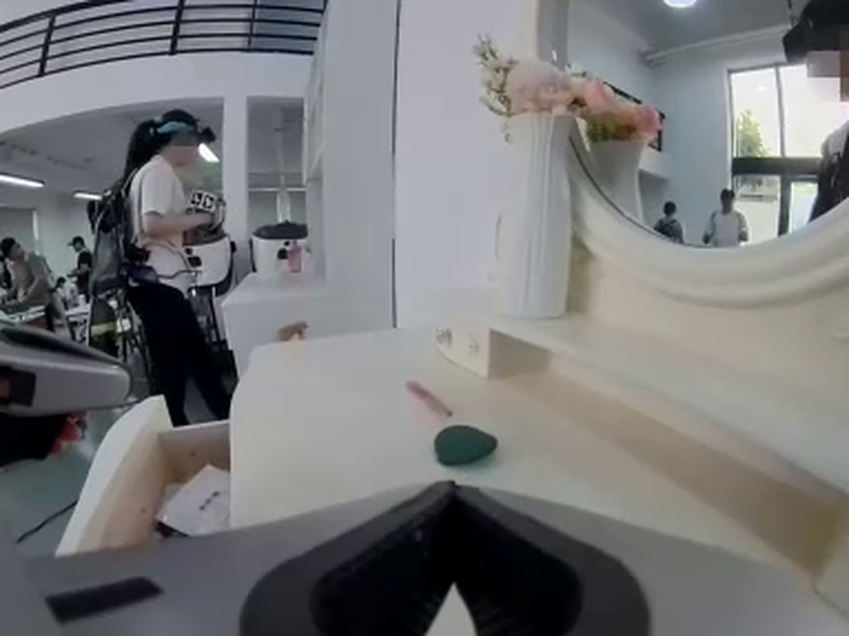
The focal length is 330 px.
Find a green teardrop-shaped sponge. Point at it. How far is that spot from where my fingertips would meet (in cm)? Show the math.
Where the fingertips would meet: at (443, 482), depth: about 10.7 cm
Green teardrop-shaped sponge: at (457, 444), depth: about 28.3 cm
Forward = object depth - fingertip depth = 28.3 - 10.7 = 17.6 cm
Right of the fingertips: about 0.1 cm
Down from the fingertips: about 5.1 cm
Total distance = sqrt(forward^2 + right^2 + down^2) = sqrt(17.6^2 + 0.1^2 + 5.1^2) = 18.3 cm
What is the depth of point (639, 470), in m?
0.250
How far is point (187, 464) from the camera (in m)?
0.378
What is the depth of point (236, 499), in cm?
21.4
